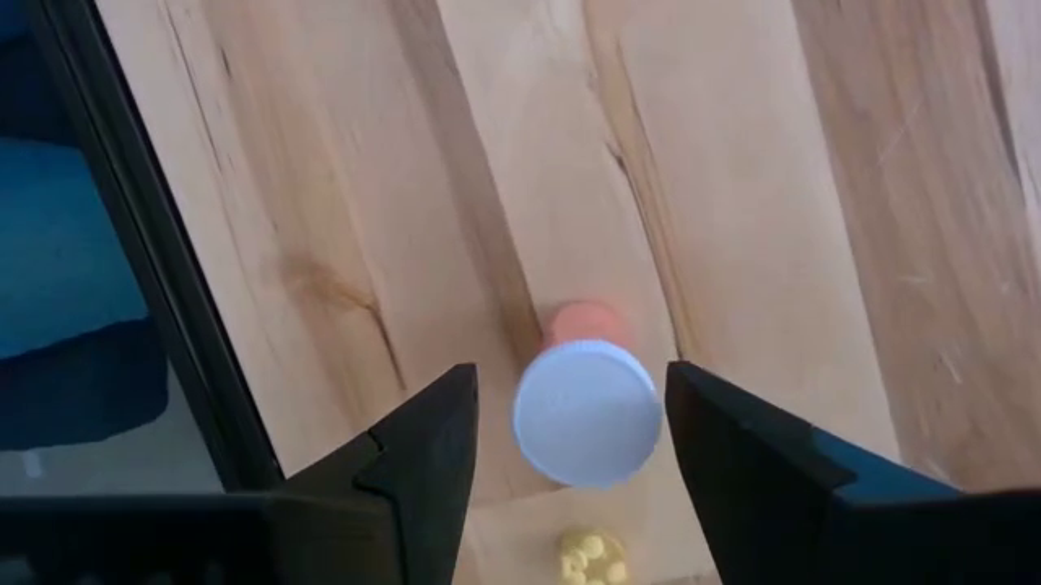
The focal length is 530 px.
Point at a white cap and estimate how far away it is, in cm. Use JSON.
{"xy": [588, 405], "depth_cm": 9.2}
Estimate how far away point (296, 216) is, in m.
0.152
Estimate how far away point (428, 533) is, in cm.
7.0
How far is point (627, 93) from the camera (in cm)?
13.9
